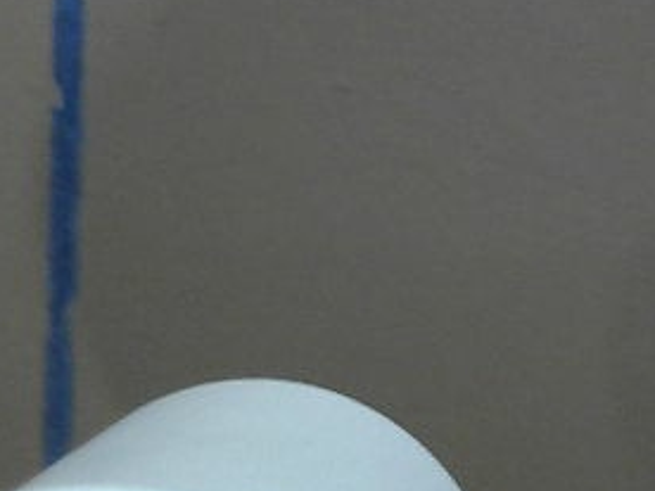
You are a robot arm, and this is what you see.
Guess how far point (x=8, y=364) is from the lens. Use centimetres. 31.5 centimetres
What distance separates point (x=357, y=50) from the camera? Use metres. 0.281 metres
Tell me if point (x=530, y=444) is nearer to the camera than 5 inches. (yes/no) no
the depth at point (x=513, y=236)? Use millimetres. 272 millimetres
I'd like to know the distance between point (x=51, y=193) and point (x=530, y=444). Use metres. 0.146 metres
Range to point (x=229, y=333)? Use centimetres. 29.4 centimetres
